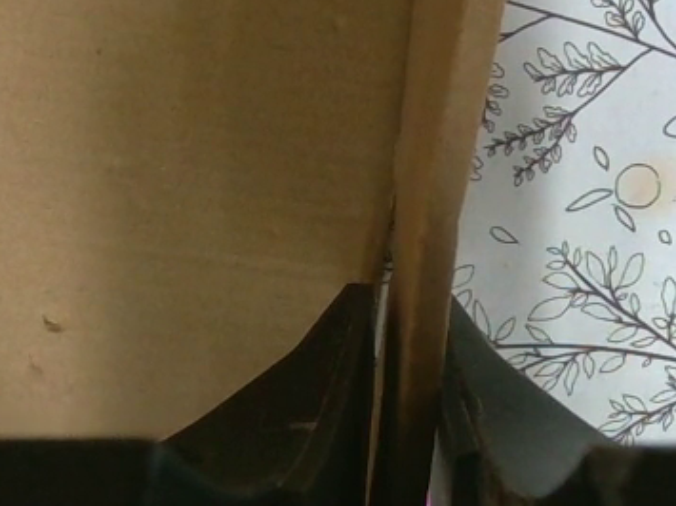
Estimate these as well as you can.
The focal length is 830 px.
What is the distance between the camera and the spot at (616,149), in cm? approximately 15.3 cm
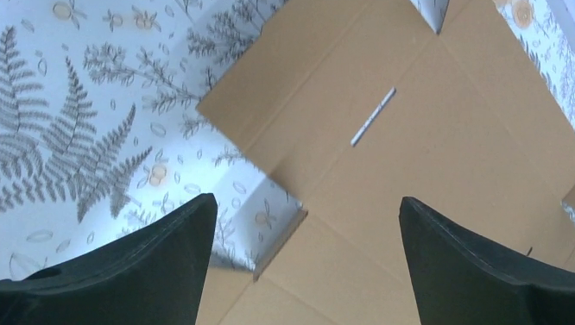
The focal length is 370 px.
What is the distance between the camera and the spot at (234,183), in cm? approximately 26.7 cm
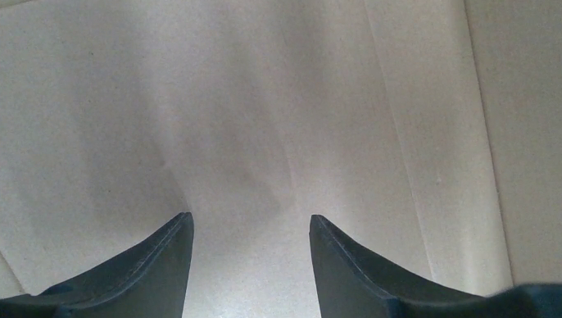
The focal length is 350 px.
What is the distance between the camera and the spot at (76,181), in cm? approximately 12.9 cm
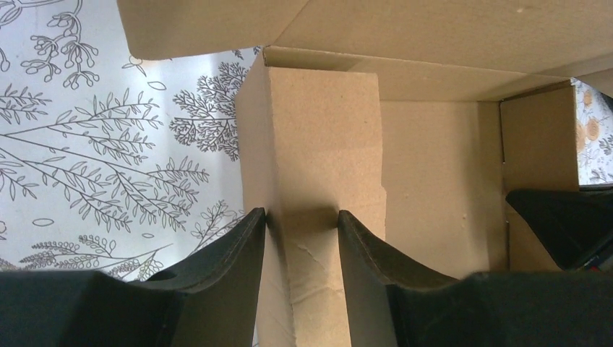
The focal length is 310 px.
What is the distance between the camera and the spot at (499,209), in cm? approximately 30.1 cm
